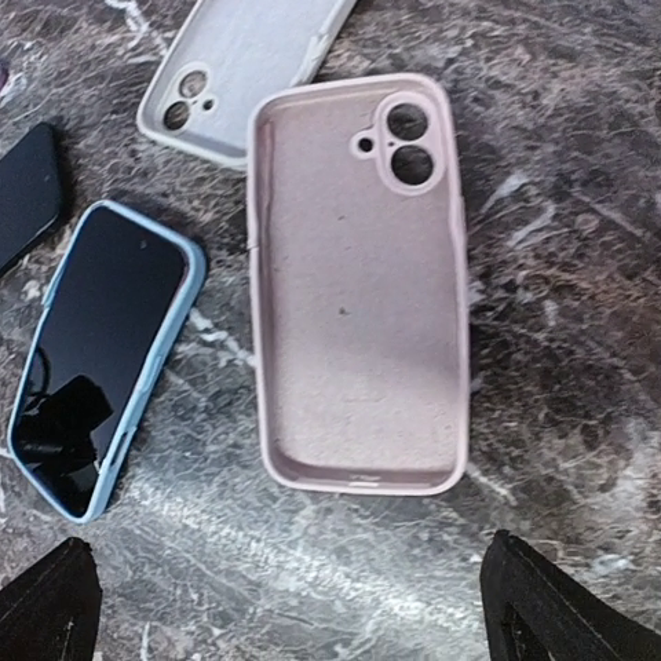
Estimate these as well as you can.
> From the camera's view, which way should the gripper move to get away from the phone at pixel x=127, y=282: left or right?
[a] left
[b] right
b
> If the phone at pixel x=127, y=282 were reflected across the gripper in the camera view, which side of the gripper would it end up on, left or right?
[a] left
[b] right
b
